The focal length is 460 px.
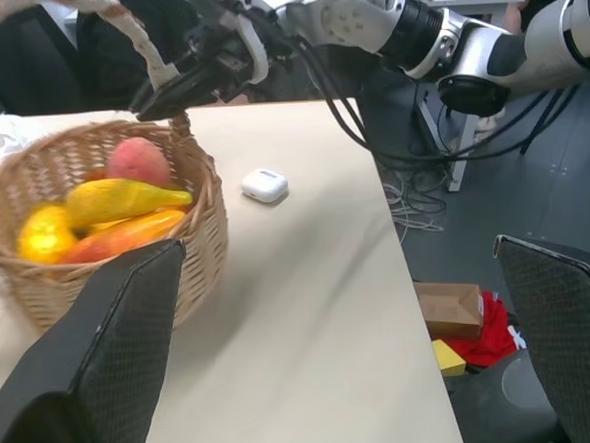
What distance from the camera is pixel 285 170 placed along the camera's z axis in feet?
1.89

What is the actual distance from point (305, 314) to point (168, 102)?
0.21 metres

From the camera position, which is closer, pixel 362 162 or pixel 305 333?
pixel 305 333

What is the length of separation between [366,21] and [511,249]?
0.34 m

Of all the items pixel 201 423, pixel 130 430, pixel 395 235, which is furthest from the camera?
pixel 395 235

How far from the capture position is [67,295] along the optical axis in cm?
28.4

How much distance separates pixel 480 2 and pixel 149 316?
137.4 centimetres

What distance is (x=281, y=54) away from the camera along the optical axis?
1.248 ft

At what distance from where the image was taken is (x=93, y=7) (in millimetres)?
257

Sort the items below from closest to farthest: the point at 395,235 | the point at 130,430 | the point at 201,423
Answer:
the point at 130,430, the point at 201,423, the point at 395,235

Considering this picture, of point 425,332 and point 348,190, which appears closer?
point 425,332

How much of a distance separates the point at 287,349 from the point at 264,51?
9.46 inches

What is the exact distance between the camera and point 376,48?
412 mm

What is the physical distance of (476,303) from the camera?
3.521 ft

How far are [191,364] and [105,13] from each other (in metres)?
0.26

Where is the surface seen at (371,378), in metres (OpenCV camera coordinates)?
(0.060, 0.123, 0.358)

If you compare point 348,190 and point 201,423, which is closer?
point 201,423

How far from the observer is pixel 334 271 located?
1.459 ft

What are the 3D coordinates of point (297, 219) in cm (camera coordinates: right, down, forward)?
(0.3, -0.3, 50.5)

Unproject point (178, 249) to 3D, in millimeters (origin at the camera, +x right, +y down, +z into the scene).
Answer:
(-24, 6, 95)

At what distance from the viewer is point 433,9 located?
1.342 ft

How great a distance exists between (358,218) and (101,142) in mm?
272

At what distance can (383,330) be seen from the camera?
1.288 feet
